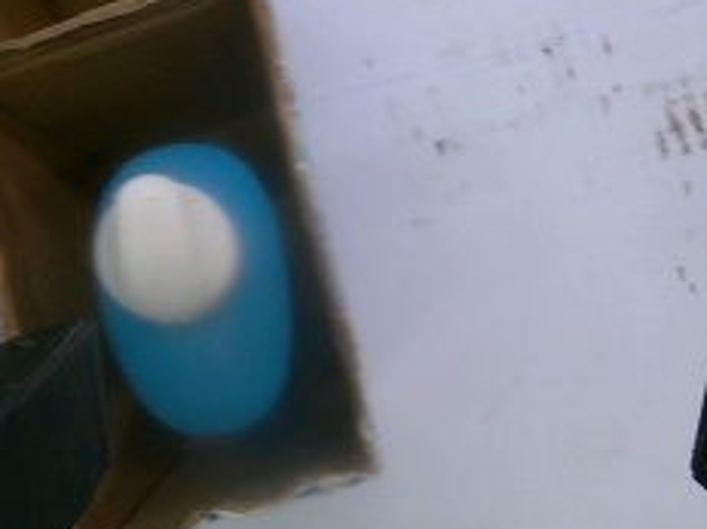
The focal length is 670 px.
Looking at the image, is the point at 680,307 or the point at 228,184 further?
the point at 680,307

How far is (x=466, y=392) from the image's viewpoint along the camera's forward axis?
350 mm

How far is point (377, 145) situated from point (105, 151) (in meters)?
0.137

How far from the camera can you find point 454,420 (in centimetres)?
34.9

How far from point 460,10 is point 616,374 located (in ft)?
0.689

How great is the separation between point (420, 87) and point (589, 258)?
5.01 inches

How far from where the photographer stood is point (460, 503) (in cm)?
34.7

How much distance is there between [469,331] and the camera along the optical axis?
0.352 meters

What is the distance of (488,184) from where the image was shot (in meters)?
0.356

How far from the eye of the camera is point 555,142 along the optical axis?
359 millimetres

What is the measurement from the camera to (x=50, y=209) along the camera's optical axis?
24.1 cm

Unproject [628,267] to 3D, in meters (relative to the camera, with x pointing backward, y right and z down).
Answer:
(-0.357, 0.146, 0.002)

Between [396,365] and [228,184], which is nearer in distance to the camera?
[228,184]

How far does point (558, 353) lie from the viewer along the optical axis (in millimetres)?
354

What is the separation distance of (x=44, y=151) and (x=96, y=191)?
0.046 metres

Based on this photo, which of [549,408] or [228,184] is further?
[549,408]

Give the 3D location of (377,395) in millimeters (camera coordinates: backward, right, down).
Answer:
(-350, 13, 70)

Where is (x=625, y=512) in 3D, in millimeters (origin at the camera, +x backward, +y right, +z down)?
(-350, 145, 132)

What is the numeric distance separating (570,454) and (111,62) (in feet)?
0.945

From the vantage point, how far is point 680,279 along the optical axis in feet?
1.174

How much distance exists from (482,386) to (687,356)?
11.1 centimetres
